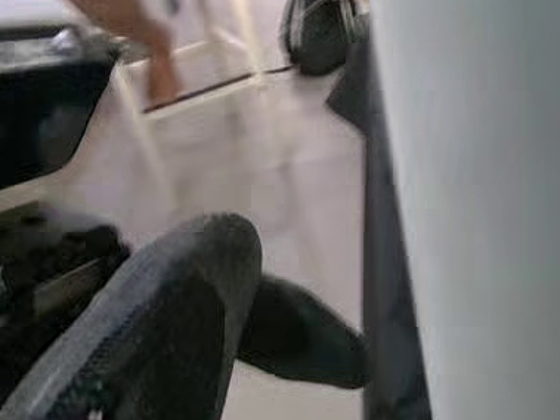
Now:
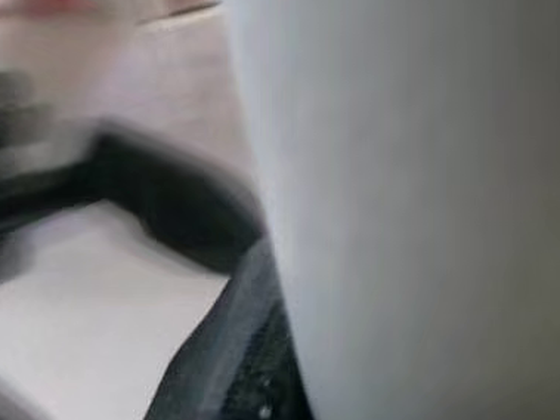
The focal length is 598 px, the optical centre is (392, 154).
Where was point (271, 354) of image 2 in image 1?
on the gripper
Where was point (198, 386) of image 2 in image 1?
on the gripper
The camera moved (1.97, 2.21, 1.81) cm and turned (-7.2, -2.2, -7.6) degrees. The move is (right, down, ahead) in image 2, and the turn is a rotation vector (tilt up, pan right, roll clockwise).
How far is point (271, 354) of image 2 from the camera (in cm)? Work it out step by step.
In image 1: it moves with the camera, so can't triangulate
Estimated depth ≈ 6.1 cm
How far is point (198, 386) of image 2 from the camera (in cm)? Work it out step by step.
In image 1: it moves with the camera, so can't triangulate
Estimated depth ≈ 5.9 cm
